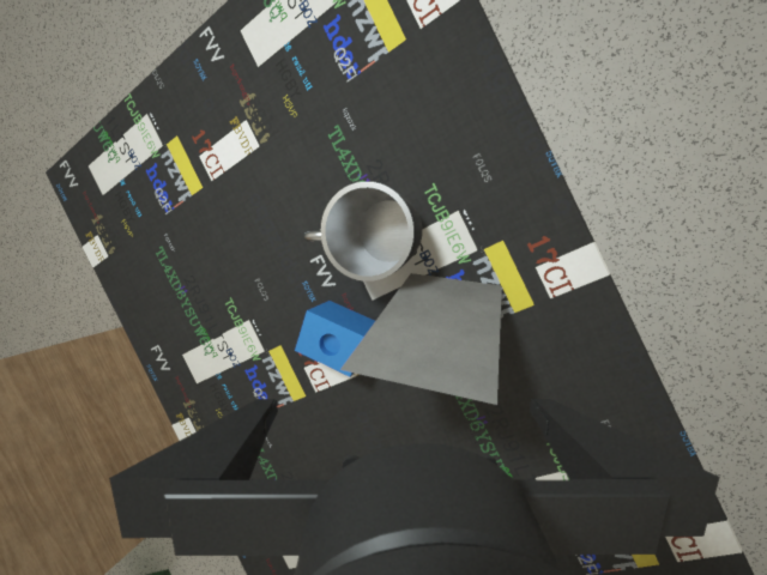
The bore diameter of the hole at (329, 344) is 1 inch.
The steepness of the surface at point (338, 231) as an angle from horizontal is 86°.
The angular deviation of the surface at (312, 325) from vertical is 90°.
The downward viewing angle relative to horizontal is 71°.
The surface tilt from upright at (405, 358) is 12°.
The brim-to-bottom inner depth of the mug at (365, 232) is 3 inches.
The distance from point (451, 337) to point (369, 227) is 7 inches.
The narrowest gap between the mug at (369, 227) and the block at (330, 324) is 2 inches.
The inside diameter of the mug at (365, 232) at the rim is 3 inches.
